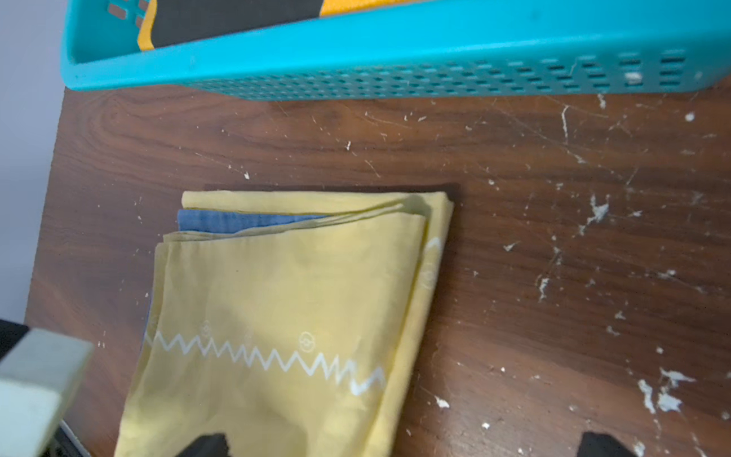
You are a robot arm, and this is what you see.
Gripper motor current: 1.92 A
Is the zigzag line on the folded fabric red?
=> No, it's white.
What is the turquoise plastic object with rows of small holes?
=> A plastic basket.
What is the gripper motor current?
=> The gripper motor current is 1.92 A.
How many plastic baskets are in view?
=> There is one plastic basket in view.
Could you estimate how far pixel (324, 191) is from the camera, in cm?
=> 24.2
